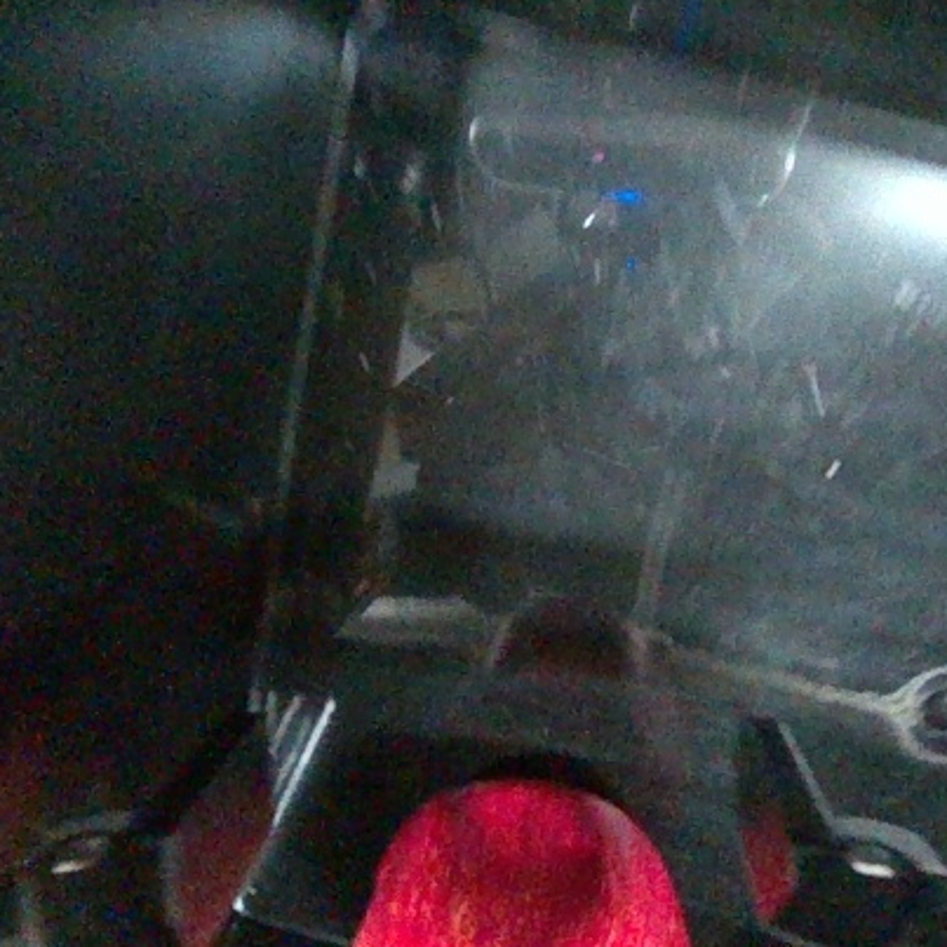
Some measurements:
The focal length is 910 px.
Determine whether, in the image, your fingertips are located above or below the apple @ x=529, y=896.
above
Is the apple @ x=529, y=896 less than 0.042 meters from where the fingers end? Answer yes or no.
yes
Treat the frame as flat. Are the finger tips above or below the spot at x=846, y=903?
above
